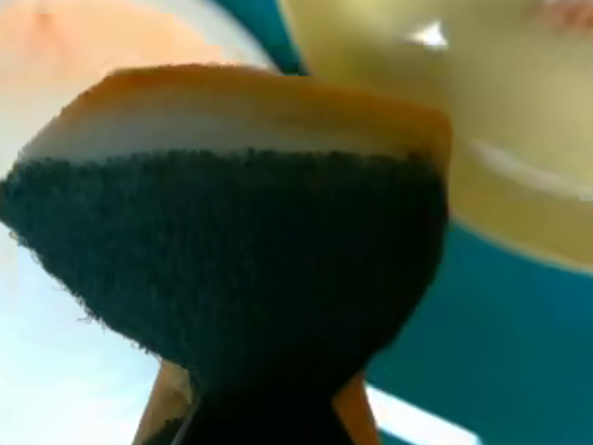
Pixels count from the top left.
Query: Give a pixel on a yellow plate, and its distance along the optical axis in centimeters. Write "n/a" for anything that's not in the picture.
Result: [560, 80], 14.4 cm
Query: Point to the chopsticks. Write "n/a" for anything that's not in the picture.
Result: n/a
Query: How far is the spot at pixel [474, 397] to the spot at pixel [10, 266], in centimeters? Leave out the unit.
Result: 14.5
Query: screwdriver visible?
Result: No
